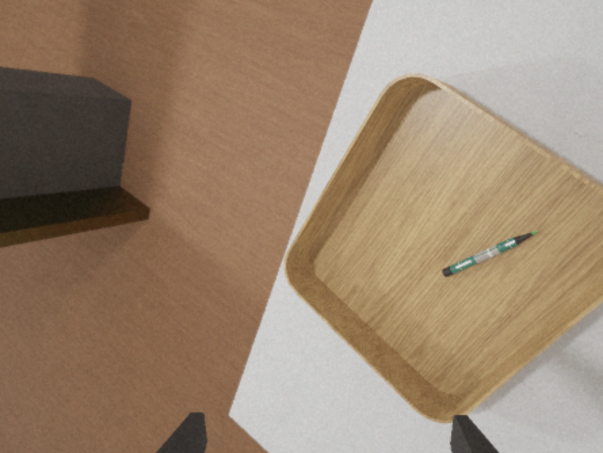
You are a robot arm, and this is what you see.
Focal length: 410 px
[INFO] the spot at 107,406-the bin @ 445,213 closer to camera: bin @ 445,213
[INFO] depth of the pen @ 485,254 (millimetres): 375
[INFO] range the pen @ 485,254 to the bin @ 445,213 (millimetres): 55
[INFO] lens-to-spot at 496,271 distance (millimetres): 380
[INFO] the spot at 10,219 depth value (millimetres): 1327
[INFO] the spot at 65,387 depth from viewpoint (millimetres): 2453
